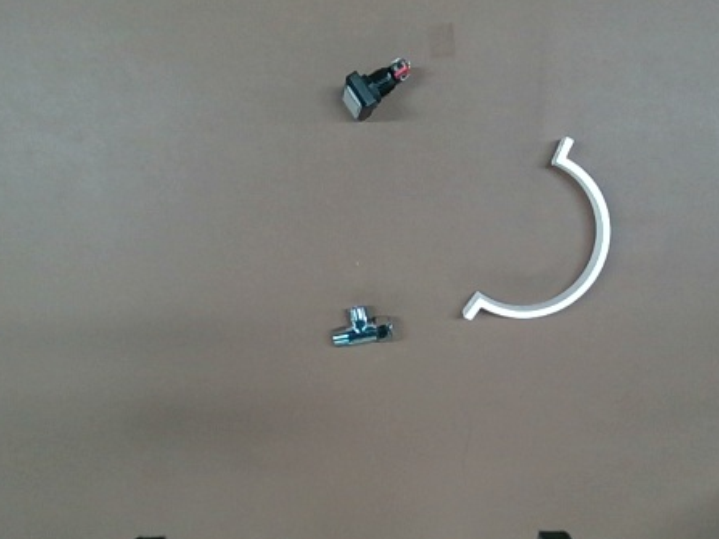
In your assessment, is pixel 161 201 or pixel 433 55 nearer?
pixel 433 55

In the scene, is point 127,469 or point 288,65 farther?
point 127,469

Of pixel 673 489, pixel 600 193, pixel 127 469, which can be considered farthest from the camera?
pixel 127 469

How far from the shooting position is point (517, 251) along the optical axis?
611 mm

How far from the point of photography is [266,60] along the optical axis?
609 mm

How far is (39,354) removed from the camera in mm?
666

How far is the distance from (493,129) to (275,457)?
0.403 meters

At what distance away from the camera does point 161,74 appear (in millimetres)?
620

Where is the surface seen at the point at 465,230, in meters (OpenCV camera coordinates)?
(0.105, -0.038, 0.613)

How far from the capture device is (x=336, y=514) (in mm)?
661

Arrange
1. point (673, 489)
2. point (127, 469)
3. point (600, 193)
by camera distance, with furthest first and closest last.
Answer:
point (127, 469) > point (673, 489) > point (600, 193)

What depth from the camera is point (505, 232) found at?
0.610 m

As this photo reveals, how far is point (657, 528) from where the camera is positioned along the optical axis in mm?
634

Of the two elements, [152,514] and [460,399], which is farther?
[152,514]

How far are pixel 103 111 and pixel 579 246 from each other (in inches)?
19.00

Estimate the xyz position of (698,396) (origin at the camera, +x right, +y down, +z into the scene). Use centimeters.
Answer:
(35.0, 13.1, 61.3)

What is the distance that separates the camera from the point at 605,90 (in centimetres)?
58.6

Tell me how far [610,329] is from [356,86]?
342 mm

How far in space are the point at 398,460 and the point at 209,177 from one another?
0.347 metres

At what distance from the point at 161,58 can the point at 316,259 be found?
0.240 m

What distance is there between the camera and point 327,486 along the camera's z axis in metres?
0.659

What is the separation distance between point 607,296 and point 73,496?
1.998 feet

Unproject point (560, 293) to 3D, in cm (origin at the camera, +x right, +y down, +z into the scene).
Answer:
(20.1, 2.4, 61.1)
